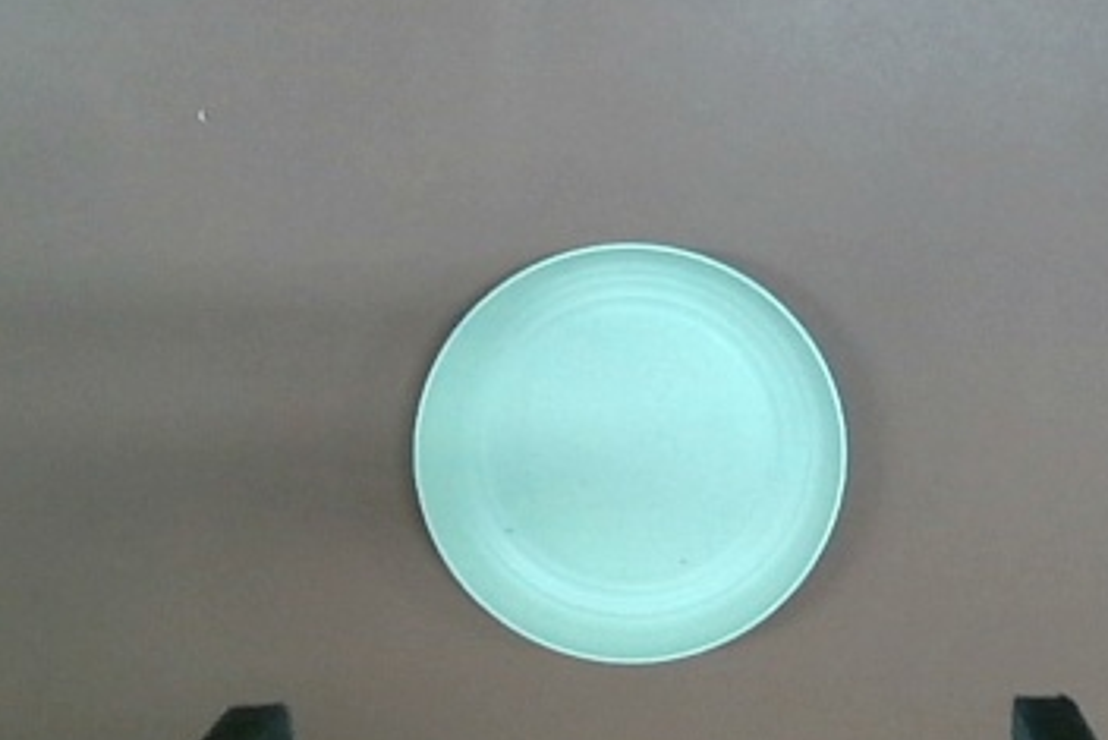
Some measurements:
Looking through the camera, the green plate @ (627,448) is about 64.7 centimetres away.
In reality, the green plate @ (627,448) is 22.6 centimetres wide.
